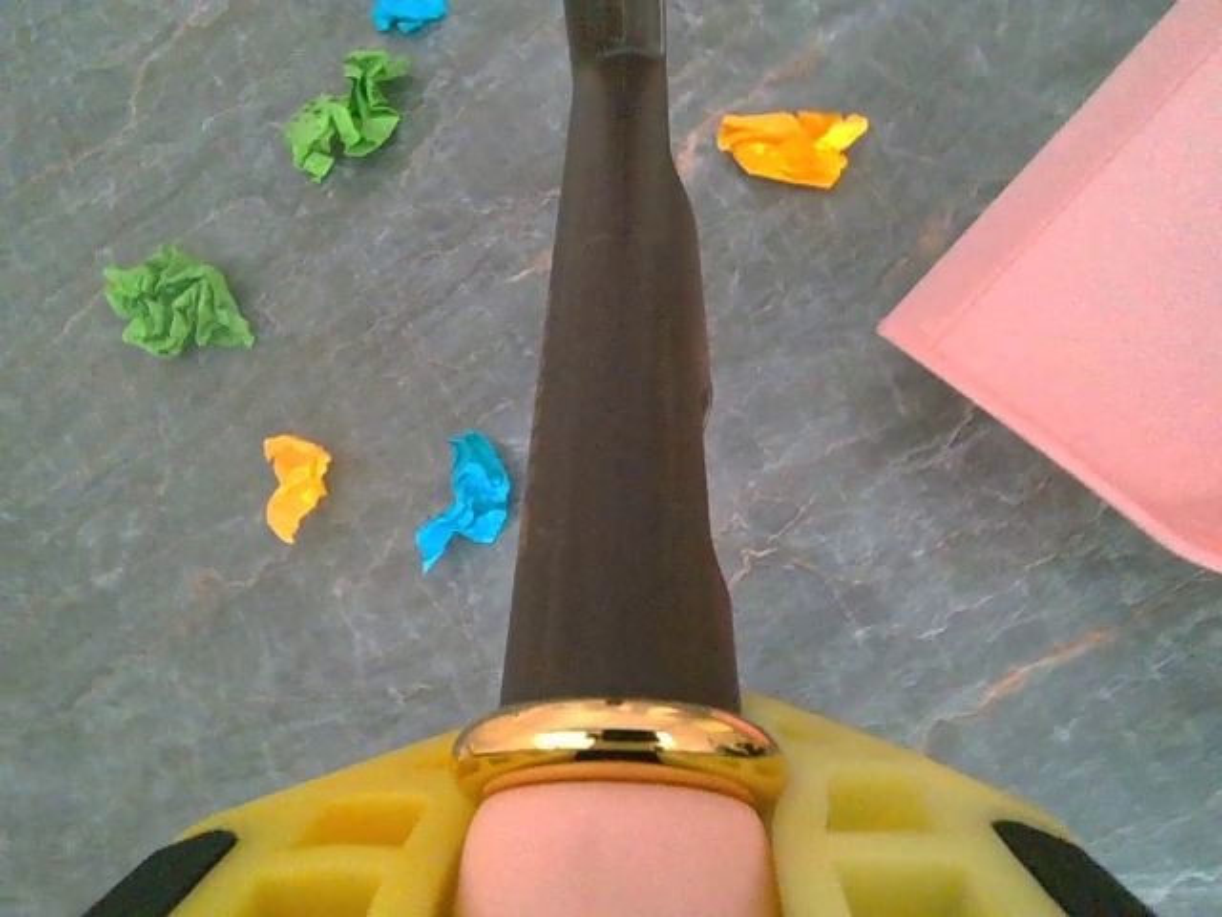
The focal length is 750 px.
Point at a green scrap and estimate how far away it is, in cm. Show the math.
Position in the image: (176, 297)
Edge pixels: (125, 329), (226, 288)
Apparent size = sqrt((226 - 125)**2 + (329 - 288)**2) = 109 px
Actual size ~ 5.5 cm
Depth = focal length * actual size / apparent size = 750 * 5.5 / 109 = 37.8 cm
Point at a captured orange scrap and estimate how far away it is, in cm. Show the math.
Position in the image: (799, 148)
Edge pixels: (717, 141), (843, 152)
Apparent size = sqrt((843 - 717)**2 + (152 - 141)**2) = 126 px
Actual size ~ 5.4 cm
Depth = focal length * actual size / apparent size = 750 * 5.4 / 126 = 32.1 cm
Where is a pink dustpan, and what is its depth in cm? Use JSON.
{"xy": [1072, 314], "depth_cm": 21.2}
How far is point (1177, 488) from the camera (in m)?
0.205
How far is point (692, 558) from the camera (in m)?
0.074
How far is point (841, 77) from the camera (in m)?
0.328
